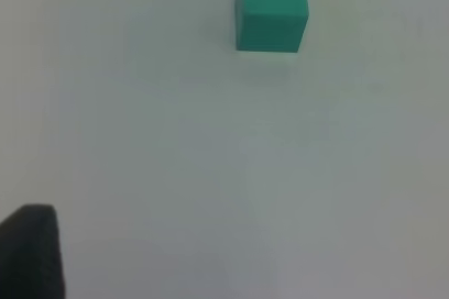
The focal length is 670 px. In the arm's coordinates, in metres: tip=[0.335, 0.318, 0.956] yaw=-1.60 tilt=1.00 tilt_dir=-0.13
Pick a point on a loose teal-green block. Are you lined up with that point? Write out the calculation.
Loose teal-green block: at (271, 8)
Going straight down, the gripper lands: below the image
Gap right in the image ≈ 0.036 m
Gap up in the image ≈ 0.203 m
Image right, in the arm's axes = (cos(yaw), sin(yaw)) = (cos(-1.60), sin(-1.60)) = (-0.029, -1.000)
Image up, in the arm's axes = (-sin(yaw), cos(yaw)) = (1.000, -0.029)
Move = gap right × image right + gap up × image up = 0.036 × (-0.029, -1.000) + 0.203 × (1.000, -0.029) = (0.202, -0.042) m
Goal = tip + move = (0.335, 0.318) + (0.202, -0.042) = (0.537, 0.276) m
Distance to move = √(0.202² + (-0.042)²) = 0.206 m
Lined up (within 0.02 m)? 0.206 ≥ 0.02, so no
